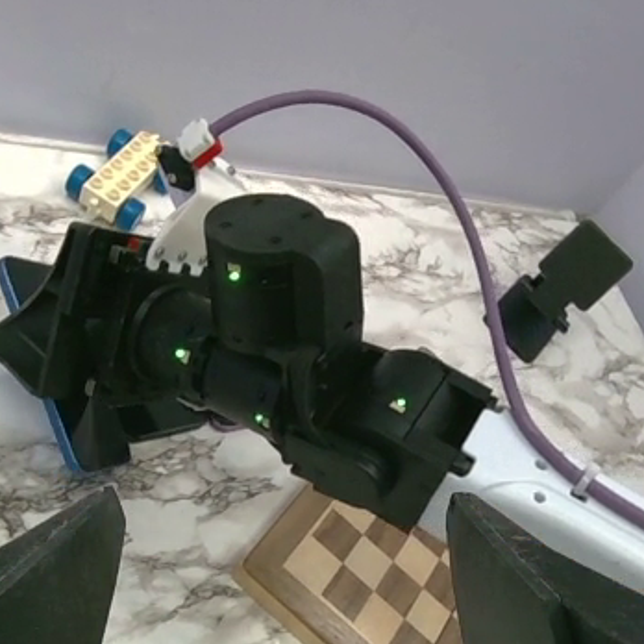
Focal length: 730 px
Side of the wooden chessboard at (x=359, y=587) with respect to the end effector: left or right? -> right
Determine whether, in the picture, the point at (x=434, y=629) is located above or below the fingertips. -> below
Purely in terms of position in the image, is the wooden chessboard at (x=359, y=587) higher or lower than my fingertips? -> lower
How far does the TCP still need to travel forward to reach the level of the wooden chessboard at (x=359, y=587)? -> 157 mm
